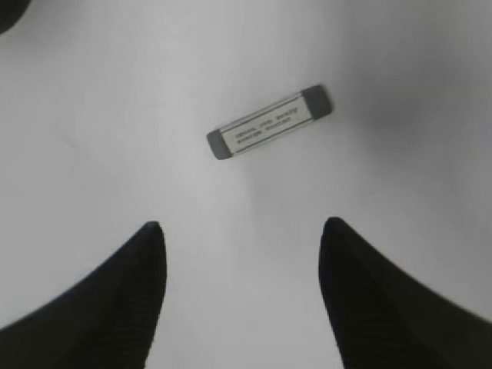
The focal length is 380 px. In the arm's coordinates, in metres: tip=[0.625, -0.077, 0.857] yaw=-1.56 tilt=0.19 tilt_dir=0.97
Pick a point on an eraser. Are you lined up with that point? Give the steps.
Eraser: at (270, 122)
Spot straight below the gripper: (265, 171)
Error right in the image ~ 0.002 m
Error up in the image ~ 0.027 m
Image right, in the arm's axes = (cos(yaw), sin(yaw)) = (cos(-1.56), sin(-1.56)) = (0.011, -1.000)
Image up, in the arm's axes = (-sin(yaw), cos(yaw)) = (1.000, 0.011)
Move = error right * image right + error up * image up = 0.002 * (0.011, -1.000) + 0.027 * (1.000, 0.011) = (0.027, -0.002) m
Target = tip + move = (0.625, -0.077) + (0.027, -0.002) = (0.652, -0.079) m
Distance to move = sqrt(0.027**2 + (-0.002)**2) = 0.027 m
Lined up (within 0.02 m)? 0.027 >= 0.02, so no
